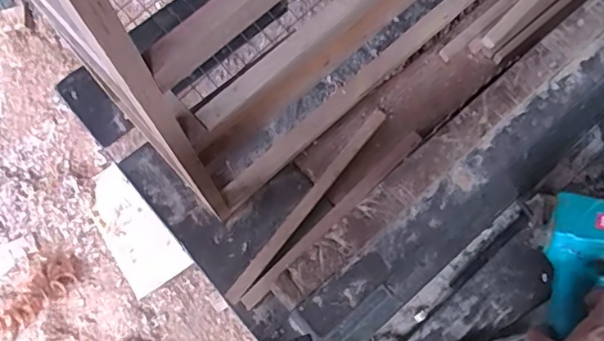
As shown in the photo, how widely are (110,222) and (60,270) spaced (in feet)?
0.533

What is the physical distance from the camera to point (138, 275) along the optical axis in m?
1.264

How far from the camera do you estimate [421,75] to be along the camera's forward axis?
2.271 feet

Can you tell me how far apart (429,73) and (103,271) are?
3.079ft

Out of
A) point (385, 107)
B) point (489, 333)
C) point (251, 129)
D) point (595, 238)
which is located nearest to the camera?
point (251, 129)

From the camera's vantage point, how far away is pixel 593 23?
0.661 meters

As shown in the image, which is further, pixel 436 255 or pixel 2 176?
pixel 2 176

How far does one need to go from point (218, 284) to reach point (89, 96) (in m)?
0.294

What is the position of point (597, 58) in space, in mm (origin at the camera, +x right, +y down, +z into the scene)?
(352, -133, 650)

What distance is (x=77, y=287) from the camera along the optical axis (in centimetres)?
127.9

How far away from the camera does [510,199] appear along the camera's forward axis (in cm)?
64.5

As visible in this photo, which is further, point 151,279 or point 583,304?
point 151,279

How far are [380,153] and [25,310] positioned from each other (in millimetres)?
926

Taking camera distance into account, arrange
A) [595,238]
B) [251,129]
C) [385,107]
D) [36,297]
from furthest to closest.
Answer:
[36,297] > [385,107] > [595,238] > [251,129]

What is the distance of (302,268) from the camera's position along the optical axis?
1.850 ft

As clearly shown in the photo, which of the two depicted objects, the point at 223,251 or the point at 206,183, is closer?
the point at 206,183

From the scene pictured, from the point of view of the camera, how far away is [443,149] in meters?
0.605

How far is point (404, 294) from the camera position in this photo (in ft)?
2.004

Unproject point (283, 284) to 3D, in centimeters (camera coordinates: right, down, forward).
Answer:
(-1.9, 11.8, 56.2)

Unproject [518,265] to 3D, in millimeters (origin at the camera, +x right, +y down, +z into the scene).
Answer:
(247, 108, 622)

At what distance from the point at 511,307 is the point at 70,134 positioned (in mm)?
1144

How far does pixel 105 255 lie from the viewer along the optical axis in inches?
50.82

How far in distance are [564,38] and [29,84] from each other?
1.194 metres
